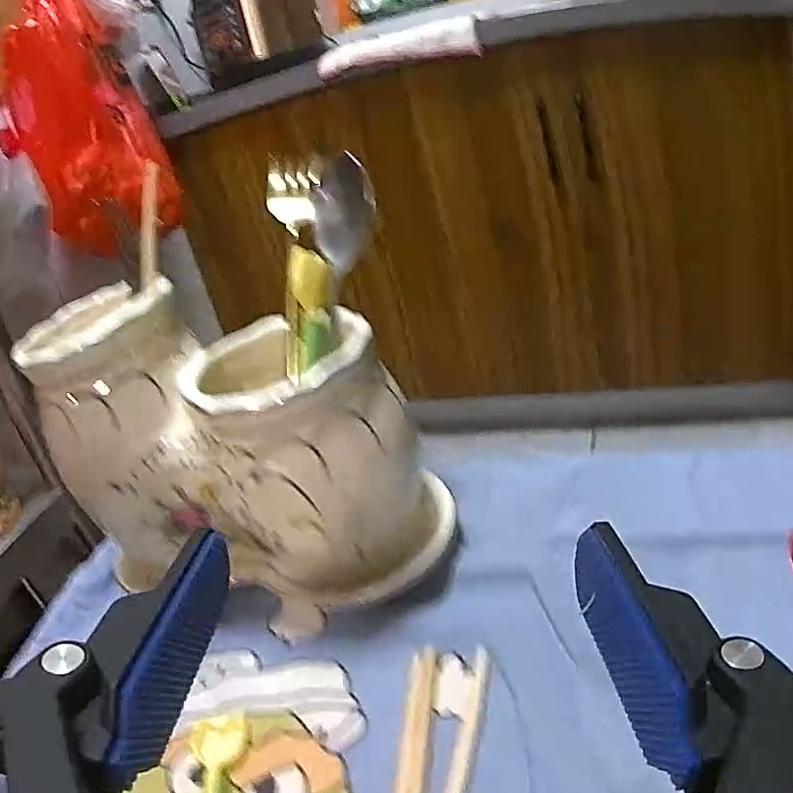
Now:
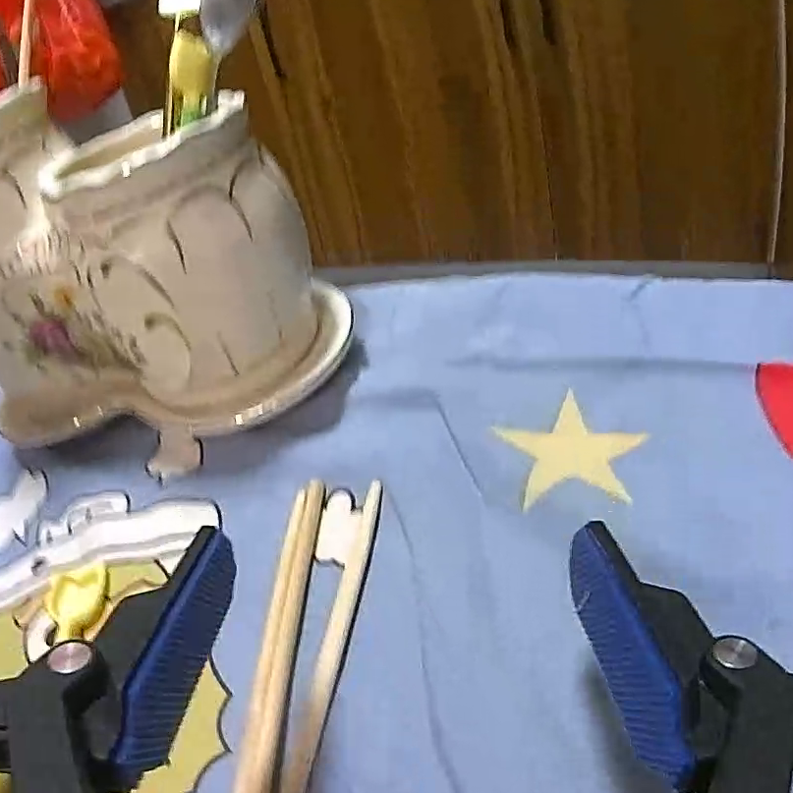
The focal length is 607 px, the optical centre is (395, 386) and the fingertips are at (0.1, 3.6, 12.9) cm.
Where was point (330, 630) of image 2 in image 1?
[453, 769]
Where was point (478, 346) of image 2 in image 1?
[561, 527]
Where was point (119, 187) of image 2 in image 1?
[272, 412]
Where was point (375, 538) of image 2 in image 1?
[486, 696]
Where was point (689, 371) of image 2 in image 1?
[737, 544]
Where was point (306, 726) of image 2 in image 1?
out of view
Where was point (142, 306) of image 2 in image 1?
[288, 508]
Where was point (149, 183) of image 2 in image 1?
[298, 409]
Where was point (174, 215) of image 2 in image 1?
[318, 435]
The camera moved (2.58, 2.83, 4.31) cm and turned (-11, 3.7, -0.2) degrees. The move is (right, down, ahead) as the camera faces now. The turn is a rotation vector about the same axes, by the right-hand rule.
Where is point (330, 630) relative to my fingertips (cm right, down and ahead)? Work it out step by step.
In image 1: (453, 769)
Lens distortion: too large to triangulate
Depth ≈ 15.9 cm
Right of the camera ≈ -1.8 cm
Down from the camera ≈ 6.8 cm
From the fingertips = (right, down, depth) - fingertips = (-1.8, 6.8, 15.9) - (0.1, 3.6, 12.9) = (-1.9, 3.2, 3.0) cm
Is that point where the fingertips would close? no
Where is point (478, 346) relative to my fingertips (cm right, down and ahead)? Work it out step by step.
In image 1: (561, 527)
Lens distortion: too large to triangulate
Depth ≈ 23.8 cm
Right of the camera = (x - centre x) · depth / focal length = (478 - 395) · 23.8 / 607 = 3.3 cm
Down from the camera = (y - centre y) · depth / focal length = (346 - 386) · 23.8 / 607 = -1.6 cm
From the fingertips = (right, down, depth) - fingertips = (3.3, -1.6, 23.8) - (0.1, 3.6, 12.9) = (3.2, -5.2, 10.9) cm
Is that point where the fingertips would close? no
